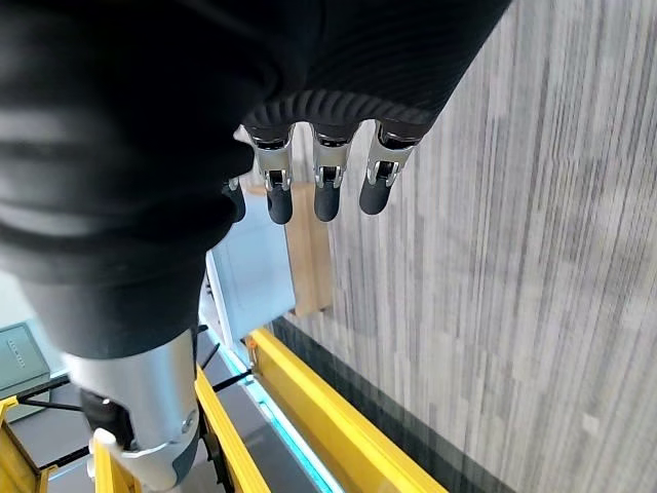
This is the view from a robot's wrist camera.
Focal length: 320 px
what depth is the point at 332,439 at

1.028 m

Guess how far the point at 17,99 is from the lens.

0.039 m

How much distance separates the camera from the point at 497,130?

0.481 m

is the point at 308,323 more distant from the lens than the point at 278,150
(yes/no)

yes

depth of the point at 536,414

0.580 m

Quick check: how far is the point at 278,150 from the point at 308,323?

1.137 m

